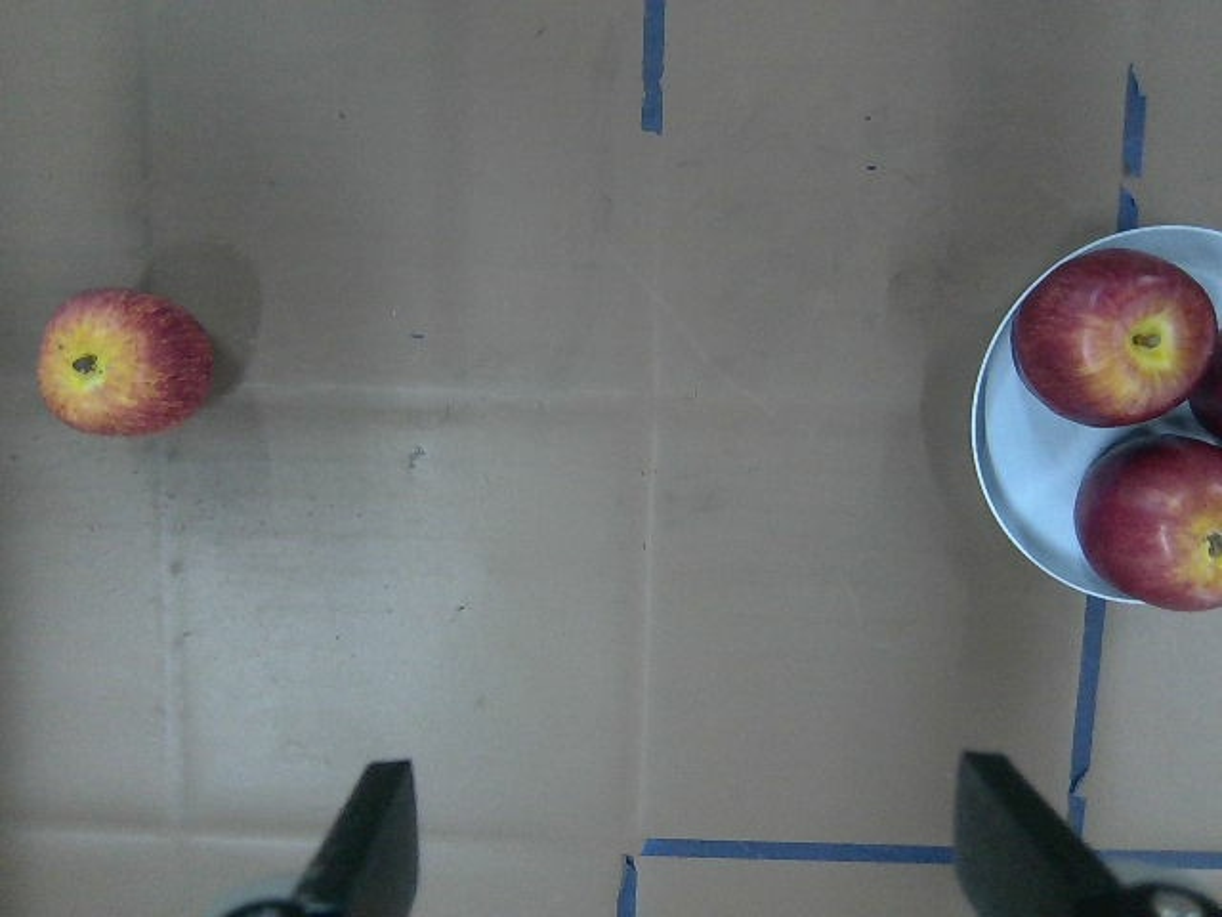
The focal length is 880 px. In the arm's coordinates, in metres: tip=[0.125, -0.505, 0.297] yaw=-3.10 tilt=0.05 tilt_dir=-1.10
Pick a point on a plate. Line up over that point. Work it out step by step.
Plate: pixel (1033, 453)
Spot straight below the gripper: (652, 543)
Offset right in the image ≈ 0.191 m
Offset up in the image ≈ 0.044 m
Image right, in the arm's axes = (cos(yaw), sin(yaw)) = (cos(-3.10), sin(-3.10)) = (-0.999, -0.042)
Image up, in the arm's axes = (-sin(yaw), cos(yaw)) = (0.042, -0.999)
Move = offset right × image right + offset up × image up = 0.191 × (-0.999, -0.042) + 0.044 × (0.042, -0.999) = (-0.189, -0.052) m
Target = tip + move = (0.125, -0.505) + (-0.189, -0.052) = (-0.064, -0.557) m
Length of the move = √((-0.189)² + (-0.052)²) = 0.196 m
Already lined up (within 0.02 m)? 0.196 ≥ 0.02, so no
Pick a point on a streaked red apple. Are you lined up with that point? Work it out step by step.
Streaked red apple: pixel (1148, 507)
Spot straight below the gripper: (652, 543)
Offset right in the image ≈ 0.221 m
Offset up in the image ≈ 0.022 m
Image right, in the arm's axes = (cos(yaw), sin(yaw)) = (cos(-3.10), sin(-3.10)) = (-0.999, -0.042)
Image up, in the arm's axes = (-sin(yaw), cos(yaw)) = (0.042, -0.999)
Move = offset right × image right + offset up × image up = 0.221 × (-0.999, -0.042) + 0.022 × (0.042, -0.999) = (-0.220, -0.031) m
Target = tip + move = (0.125, -0.505) + (-0.220, -0.031) = (-0.095, -0.536) m
Length of the move = √((-0.220)² + (-0.031)²) = 0.222 m
Lined up (within 0.02 m)? 0.222 ≥ 0.02, so no
